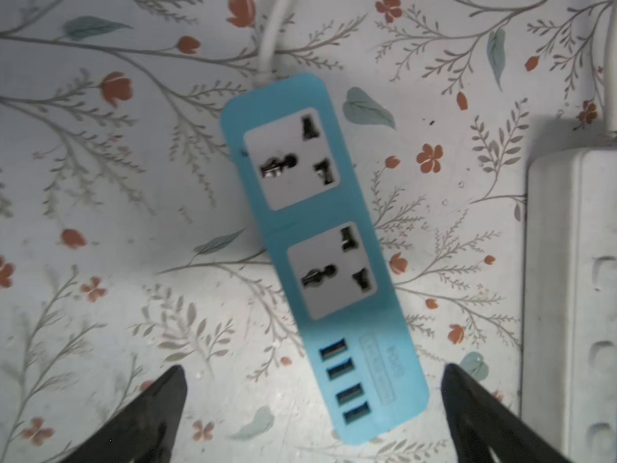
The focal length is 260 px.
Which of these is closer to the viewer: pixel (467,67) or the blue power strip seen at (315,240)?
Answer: the blue power strip seen at (315,240)
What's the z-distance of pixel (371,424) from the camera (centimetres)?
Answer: roughly 12.3cm
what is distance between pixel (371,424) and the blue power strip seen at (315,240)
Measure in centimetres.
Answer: roughly 8.7cm
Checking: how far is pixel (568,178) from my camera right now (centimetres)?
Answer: roughly 13.2cm
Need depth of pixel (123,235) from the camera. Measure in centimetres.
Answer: roughly 13.8cm
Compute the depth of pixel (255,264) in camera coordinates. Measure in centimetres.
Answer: roughly 14.5cm
